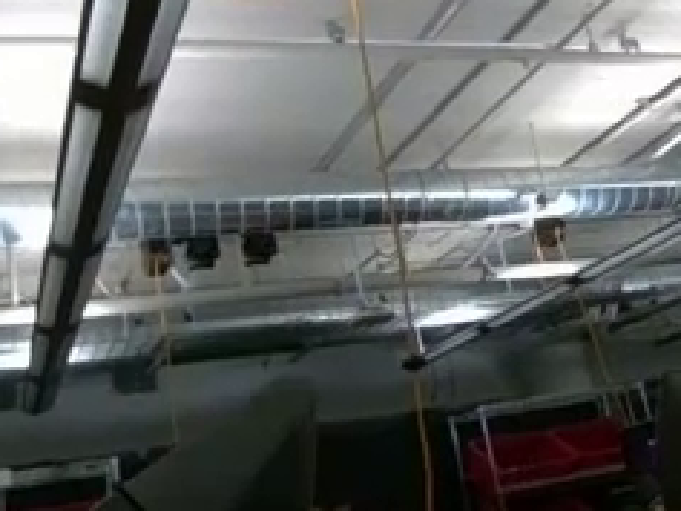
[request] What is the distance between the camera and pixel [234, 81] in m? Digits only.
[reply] 3.60
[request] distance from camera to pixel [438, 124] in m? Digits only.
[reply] 4.23
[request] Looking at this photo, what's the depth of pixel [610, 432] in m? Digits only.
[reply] 5.03
